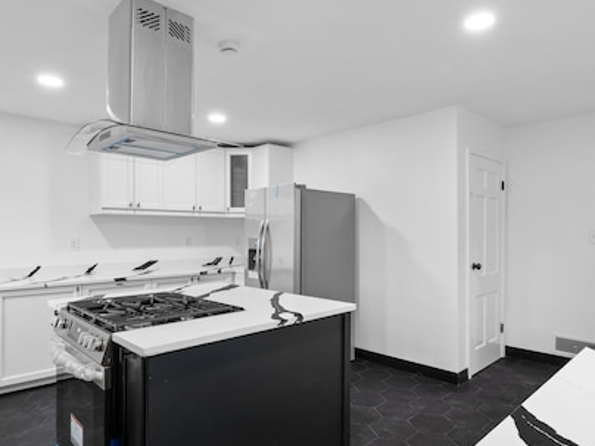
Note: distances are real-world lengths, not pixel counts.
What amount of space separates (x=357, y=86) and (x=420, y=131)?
921 millimetres

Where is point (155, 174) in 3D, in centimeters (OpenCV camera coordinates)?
(-145, -50, 444)

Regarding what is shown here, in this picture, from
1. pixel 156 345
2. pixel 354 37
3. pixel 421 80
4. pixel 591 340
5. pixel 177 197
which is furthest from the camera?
pixel 177 197

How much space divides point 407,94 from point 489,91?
613 mm

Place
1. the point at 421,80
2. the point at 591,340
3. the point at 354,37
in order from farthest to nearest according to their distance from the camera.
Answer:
the point at 591,340 > the point at 421,80 > the point at 354,37

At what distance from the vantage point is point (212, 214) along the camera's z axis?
488cm

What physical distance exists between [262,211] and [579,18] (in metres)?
2.84

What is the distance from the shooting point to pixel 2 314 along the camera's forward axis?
336cm

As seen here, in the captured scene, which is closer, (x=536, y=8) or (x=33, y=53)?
(x=536, y=8)

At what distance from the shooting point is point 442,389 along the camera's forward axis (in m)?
3.30

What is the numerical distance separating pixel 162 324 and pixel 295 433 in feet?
2.63

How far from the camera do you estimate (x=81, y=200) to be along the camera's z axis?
427 cm

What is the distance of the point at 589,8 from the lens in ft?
6.26

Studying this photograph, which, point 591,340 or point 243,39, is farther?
point 591,340

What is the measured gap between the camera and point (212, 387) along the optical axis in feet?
5.50

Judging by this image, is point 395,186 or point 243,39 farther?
point 395,186

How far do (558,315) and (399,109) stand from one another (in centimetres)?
239

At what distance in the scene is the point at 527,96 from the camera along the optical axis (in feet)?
10.3

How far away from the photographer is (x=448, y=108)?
11.3 feet

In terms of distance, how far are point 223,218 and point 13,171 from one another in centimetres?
218

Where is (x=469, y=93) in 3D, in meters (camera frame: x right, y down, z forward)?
(1.32, -0.99, 3.13)

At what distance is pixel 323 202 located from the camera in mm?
3874

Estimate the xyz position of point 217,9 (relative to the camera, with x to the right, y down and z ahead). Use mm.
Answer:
(-384, -1042, 2082)
